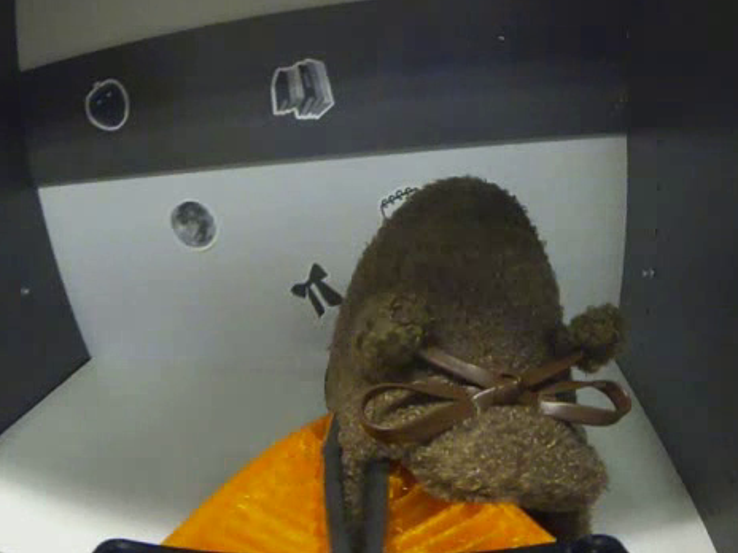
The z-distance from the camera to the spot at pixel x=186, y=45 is 32 cm.
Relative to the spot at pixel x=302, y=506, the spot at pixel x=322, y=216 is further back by 27 cm.
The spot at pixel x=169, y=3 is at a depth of 30 cm.
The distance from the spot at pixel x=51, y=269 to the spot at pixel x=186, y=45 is 27 cm.
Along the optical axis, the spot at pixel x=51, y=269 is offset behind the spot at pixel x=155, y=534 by 16 cm.
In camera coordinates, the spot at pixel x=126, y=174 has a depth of 37 cm.
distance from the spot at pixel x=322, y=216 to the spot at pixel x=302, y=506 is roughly 29 cm
